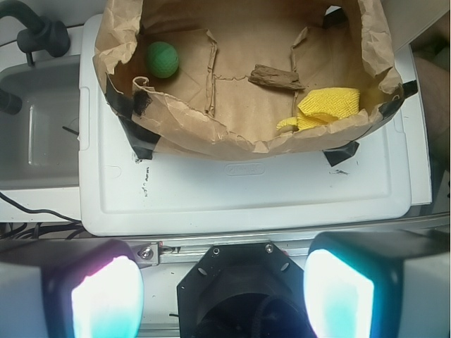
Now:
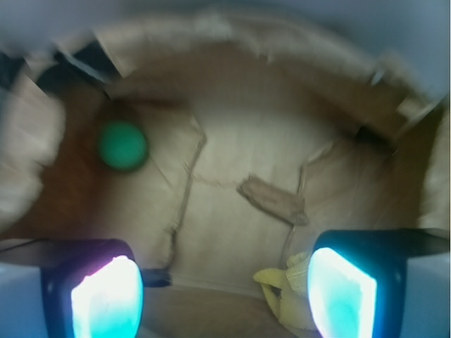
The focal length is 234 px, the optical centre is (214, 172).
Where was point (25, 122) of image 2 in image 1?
[120, 11]
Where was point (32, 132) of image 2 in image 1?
[125, 16]
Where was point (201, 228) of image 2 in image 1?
[229, 111]
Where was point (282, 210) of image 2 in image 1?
[284, 84]
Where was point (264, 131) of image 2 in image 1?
[258, 36]
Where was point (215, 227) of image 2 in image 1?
[239, 108]
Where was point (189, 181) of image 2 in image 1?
[213, 80]
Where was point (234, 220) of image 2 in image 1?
[251, 100]
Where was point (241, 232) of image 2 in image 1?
[259, 108]
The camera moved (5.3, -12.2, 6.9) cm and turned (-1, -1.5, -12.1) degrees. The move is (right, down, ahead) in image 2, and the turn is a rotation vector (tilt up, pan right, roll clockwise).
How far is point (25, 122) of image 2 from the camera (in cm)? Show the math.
Same point in image 1: (120, 11)
Lens distortion: too large to triangulate
Estimated depth ≈ 10.9 cm
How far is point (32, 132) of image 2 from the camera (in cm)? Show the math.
Same point in image 1: (125, 16)
Lens distortion: too large to triangulate
Estimated depth ≈ 11.0 cm
